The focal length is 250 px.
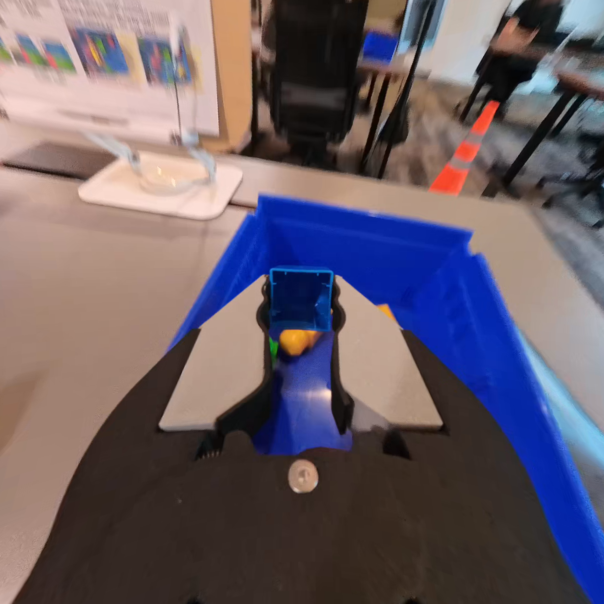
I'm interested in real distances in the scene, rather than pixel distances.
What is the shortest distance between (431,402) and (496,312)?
16.4cm

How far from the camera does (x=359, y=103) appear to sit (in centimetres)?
350.3

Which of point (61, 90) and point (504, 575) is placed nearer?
point (504, 575)

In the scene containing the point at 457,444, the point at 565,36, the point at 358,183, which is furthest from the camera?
the point at 565,36

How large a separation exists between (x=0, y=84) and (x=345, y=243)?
15.92 inches

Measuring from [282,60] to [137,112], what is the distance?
1.655 m

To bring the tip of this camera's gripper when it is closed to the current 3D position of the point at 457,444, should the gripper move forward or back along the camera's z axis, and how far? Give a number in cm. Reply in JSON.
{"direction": "back", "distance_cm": 9.3}

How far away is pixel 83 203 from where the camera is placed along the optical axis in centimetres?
38.4

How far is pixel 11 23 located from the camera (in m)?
0.238

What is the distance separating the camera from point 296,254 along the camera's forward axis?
0.292 metres

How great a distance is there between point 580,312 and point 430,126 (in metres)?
3.823

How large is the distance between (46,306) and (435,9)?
5.638 ft

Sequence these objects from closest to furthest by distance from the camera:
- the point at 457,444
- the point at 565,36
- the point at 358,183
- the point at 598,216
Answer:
the point at 457,444 → the point at 358,183 → the point at 598,216 → the point at 565,36

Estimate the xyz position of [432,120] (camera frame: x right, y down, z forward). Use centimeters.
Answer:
(172.1, -238.3, 333.6)

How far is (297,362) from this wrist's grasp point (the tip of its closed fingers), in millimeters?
126

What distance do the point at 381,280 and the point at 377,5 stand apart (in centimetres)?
673.7

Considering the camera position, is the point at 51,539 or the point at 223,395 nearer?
the point at 51,539

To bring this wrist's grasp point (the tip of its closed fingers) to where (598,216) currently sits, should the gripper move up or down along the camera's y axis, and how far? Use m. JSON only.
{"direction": "up", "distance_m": 0.682}

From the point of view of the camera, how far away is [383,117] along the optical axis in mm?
3296

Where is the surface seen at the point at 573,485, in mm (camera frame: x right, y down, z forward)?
(129, 87, 120)

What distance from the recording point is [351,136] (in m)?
2.722

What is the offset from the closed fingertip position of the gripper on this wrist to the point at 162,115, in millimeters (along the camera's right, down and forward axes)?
(-151, -187, 121)

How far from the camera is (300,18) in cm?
130.2

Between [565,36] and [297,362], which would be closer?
[297,362]

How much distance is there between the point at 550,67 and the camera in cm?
191.6

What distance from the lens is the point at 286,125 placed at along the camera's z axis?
5.559ft

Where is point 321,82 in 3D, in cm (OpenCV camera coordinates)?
(11.6, -129.7, 150.0)
